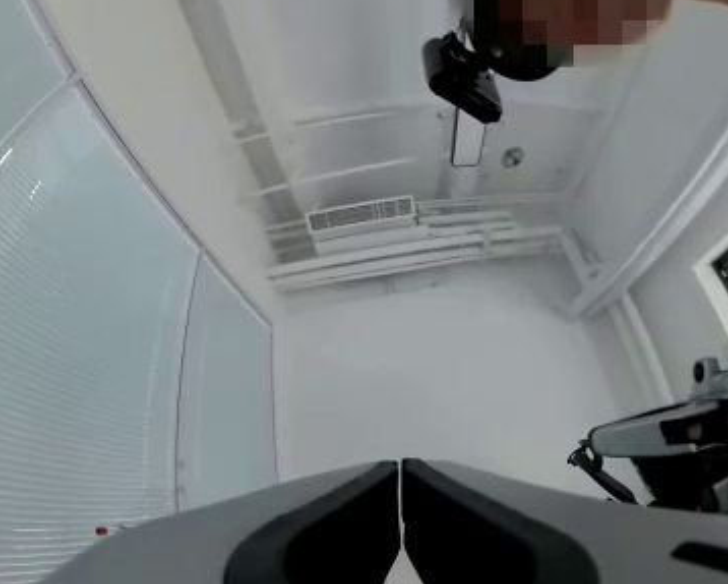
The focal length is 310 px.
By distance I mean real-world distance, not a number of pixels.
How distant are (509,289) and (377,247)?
55.93 inches

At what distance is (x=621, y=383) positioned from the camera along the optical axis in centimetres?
218.3

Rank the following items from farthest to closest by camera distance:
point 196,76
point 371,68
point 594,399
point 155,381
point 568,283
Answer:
point 568,283 > point 594,399 > point 371,68 > point 196,76 > point 155,381

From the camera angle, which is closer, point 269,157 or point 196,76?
point 196,76

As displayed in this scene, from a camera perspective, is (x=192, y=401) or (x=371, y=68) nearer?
(x=192, y=401)

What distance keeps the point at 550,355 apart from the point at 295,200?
275.6 centimetres

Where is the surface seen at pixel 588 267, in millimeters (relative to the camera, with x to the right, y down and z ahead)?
(1980, -256, 2298)

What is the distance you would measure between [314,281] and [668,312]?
3.097m

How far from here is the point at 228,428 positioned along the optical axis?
1.618 meters

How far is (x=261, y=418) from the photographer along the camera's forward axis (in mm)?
2044

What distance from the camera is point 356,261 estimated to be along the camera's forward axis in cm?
274.6

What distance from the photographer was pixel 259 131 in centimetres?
231.7

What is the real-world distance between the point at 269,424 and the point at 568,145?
11.544 ft

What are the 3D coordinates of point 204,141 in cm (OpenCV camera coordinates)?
(-105.1, -98.9, 183.8)

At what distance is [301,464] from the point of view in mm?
2165

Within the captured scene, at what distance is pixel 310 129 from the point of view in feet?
7.518

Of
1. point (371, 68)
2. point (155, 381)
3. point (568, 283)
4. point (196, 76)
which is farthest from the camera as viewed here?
point (568, 283)

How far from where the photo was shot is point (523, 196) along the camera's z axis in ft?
8.902

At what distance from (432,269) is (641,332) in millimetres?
2065

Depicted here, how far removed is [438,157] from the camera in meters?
2.581

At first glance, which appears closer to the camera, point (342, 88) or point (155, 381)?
point (155, 381)

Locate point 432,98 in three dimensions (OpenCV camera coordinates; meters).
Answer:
(0.488, -1.498, 2.132)

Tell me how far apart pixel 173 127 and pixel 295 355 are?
6.495ft
